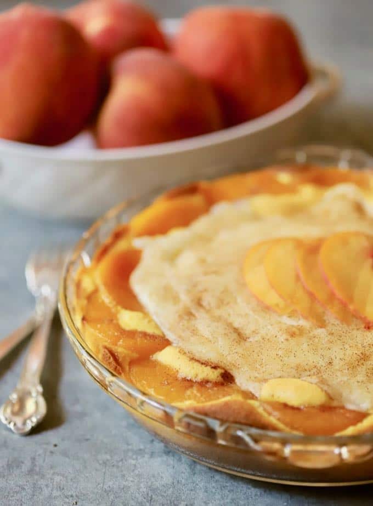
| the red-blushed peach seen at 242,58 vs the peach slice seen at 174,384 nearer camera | the peach slice |
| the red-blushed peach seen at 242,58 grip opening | 7.6 centimeters |
